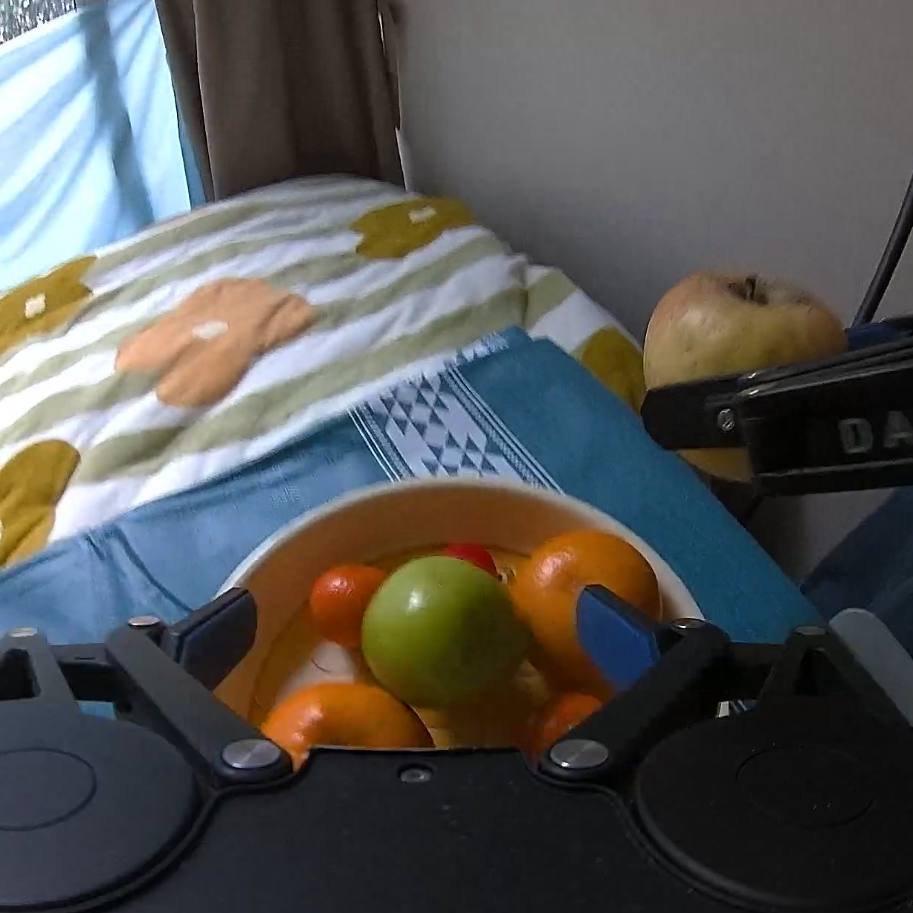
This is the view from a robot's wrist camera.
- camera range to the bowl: 0.241 m.
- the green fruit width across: 0.056 m.
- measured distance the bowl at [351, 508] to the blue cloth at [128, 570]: 0.129 m.
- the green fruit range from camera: 0.170 m.
